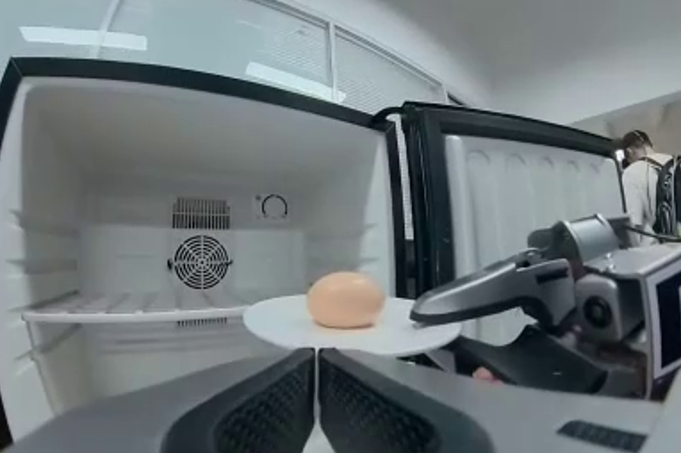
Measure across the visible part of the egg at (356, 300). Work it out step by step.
Actual span ≈ 5.6 cm
Edge pixels: (307, 300), (384, 300)
Span in the image = 384 - 307 = 77 px
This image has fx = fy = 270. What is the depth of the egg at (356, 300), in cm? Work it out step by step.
Distance = focal length · actual span / span in the image = 270 · 5.6 / 77 = 19.6 cm
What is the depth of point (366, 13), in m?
1.59
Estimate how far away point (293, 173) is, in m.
0.42
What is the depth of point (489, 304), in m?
0.15
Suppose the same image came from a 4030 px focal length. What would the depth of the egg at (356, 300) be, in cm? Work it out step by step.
Distance = focal length · actual span / span in the image = 4030 · 5.6 / 77 = 293.1 cm
